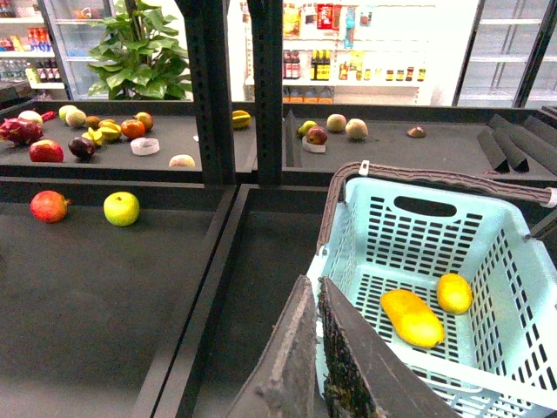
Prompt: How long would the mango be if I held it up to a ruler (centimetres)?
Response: Approximately 10.7 cm

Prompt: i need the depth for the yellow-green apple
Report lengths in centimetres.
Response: Approximately 83.9 cm

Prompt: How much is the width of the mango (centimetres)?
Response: Approximately 6.5 cm

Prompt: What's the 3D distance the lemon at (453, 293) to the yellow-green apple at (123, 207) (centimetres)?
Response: Approximately 73.9 cm

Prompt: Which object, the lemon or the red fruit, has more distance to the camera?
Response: The red fruit

